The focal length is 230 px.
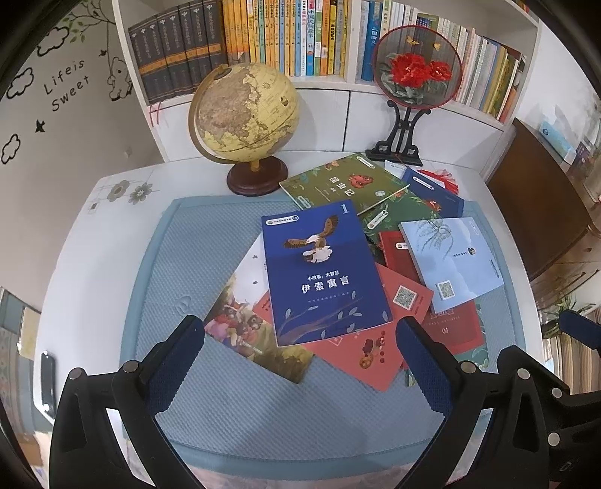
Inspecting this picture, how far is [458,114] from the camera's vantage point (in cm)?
39.9

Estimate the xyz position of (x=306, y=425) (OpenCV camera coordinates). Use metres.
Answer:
(0.011, 0.229, 0.241)

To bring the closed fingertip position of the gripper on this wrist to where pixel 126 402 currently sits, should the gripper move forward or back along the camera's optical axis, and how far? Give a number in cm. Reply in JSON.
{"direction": "back", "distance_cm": 8.7}

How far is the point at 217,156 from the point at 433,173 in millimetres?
519

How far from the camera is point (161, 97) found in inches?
15.42

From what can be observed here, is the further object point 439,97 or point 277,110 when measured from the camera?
point 439,97

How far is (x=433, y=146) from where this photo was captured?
49.8cm

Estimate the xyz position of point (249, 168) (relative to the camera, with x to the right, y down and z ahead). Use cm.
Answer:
(-10.7, -18.0, 48.3)

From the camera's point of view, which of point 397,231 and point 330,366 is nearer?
point 330,366

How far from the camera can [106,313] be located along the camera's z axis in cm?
31.8

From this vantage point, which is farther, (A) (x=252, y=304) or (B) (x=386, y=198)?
(B) (x=386, y=198)

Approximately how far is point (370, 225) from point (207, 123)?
0.315 metres

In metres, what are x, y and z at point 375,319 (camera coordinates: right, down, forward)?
(0.106, 0.095, 0.296)

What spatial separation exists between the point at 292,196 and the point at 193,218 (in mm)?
201

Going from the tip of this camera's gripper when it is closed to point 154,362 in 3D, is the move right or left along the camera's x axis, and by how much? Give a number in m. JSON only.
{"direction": "left", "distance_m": 0.053}

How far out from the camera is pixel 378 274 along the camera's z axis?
0.327 metres

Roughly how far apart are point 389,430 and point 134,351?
0.406m

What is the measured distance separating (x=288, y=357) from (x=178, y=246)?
27.6 cm

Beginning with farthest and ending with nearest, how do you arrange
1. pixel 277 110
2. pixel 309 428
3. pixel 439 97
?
1. pixel 439 97
2. pixel 277 110
3. pixel 309 428

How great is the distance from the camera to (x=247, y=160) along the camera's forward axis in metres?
0.372

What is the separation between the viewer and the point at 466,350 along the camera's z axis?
0.273 meters

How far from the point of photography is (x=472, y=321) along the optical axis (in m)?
0.295

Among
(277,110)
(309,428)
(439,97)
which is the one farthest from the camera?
(439,97)

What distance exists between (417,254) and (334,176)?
0.235 m

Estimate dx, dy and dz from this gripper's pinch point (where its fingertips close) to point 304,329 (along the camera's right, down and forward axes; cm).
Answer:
(0.8, 7.3, 17.2)

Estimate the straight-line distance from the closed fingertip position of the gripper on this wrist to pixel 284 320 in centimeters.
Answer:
19.2

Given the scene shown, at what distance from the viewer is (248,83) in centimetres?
26.9
